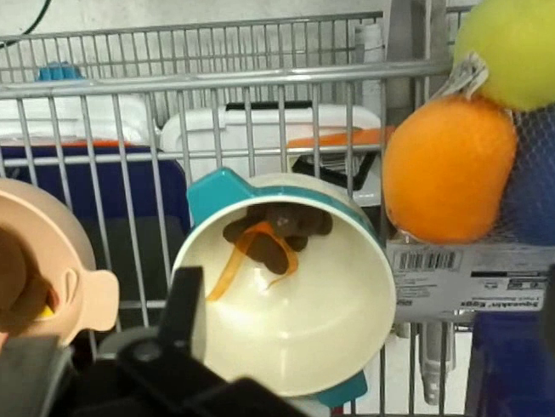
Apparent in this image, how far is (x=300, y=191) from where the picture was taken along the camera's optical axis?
330mm

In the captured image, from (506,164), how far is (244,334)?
0.602 feet

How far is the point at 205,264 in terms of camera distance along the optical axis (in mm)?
364

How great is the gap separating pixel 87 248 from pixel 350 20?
70.4 cm

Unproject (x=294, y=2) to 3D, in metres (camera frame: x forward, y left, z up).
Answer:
(1.024, -0.027, 0.334)

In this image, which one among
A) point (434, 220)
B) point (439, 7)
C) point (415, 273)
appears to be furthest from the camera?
point (439, 7)

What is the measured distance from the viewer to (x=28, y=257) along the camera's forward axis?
0.379 metres

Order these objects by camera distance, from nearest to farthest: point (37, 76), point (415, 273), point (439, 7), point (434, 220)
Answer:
point (434, 220) → point (415, 273) → point (439, 7) → point (37, 76)

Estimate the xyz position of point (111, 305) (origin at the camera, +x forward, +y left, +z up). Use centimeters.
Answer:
(35.4, 9.5, -5.6)

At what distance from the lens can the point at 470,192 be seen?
1.044ft

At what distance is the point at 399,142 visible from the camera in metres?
0.330

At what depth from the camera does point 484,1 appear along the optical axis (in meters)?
0.314

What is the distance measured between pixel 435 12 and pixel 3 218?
0.671m

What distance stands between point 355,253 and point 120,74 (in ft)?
2.536

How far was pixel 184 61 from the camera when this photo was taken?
1004mm

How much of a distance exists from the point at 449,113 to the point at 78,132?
1.878 ft

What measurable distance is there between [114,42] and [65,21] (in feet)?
0.357

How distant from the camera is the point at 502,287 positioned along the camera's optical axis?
0.373 meters

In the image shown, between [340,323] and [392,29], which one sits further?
[392,29]

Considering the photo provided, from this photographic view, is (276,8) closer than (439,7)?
No

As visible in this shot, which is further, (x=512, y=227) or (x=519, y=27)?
(x=512, y=227)

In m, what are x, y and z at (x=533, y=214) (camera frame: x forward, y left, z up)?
(0.326, -0.132, -0.003)

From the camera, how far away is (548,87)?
302 mm
